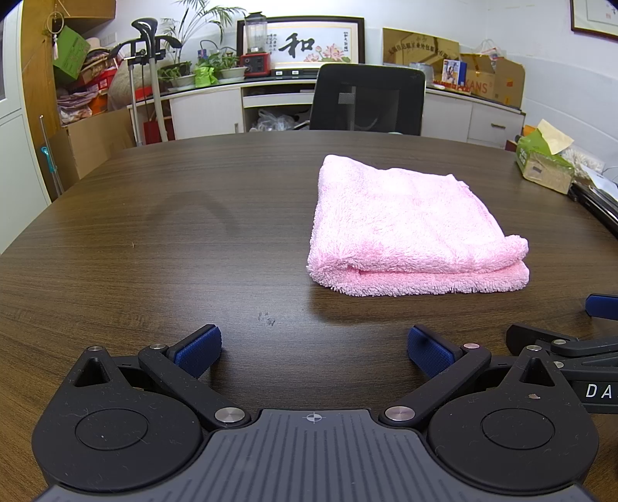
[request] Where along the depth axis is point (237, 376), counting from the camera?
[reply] 13.6 centimetres
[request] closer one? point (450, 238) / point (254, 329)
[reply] point (254, 329)
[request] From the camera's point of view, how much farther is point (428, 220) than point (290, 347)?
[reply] 6.2 centimetres
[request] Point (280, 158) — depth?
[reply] 38.7 centimetres
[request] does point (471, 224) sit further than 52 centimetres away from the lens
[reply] no
